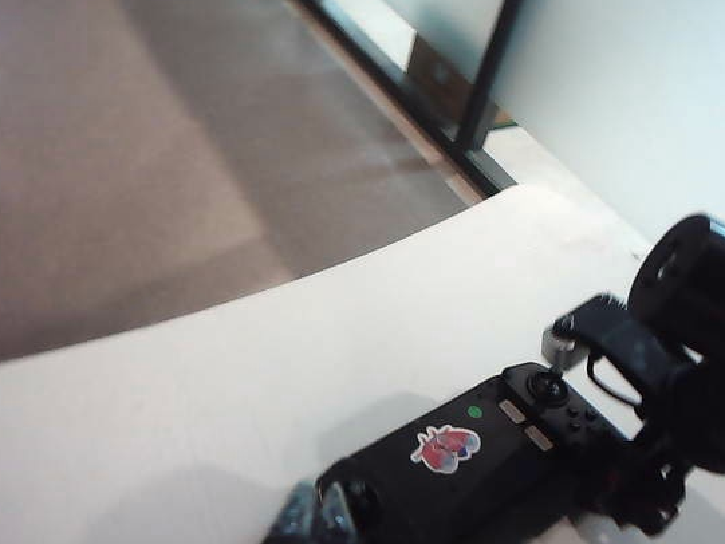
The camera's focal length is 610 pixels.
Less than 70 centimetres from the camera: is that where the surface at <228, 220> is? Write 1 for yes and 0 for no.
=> 0
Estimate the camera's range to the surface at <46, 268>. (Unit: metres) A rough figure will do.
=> 1.39 metres
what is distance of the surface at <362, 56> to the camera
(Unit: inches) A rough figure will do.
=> 89 inches
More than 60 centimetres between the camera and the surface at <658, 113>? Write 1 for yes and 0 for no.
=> 1
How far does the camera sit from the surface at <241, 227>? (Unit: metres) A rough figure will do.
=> 1.59 metres
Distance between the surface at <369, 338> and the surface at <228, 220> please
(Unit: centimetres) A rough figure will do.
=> 117 centimetres
